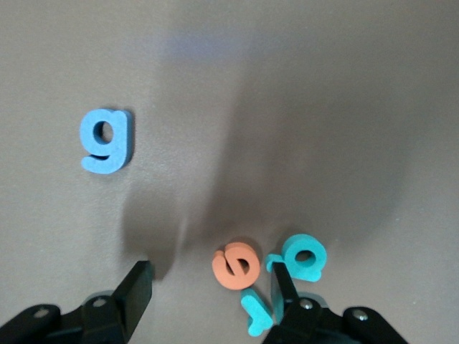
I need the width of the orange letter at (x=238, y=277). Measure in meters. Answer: 0.026 m
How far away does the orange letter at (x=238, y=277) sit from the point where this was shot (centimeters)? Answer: 15.3 cm
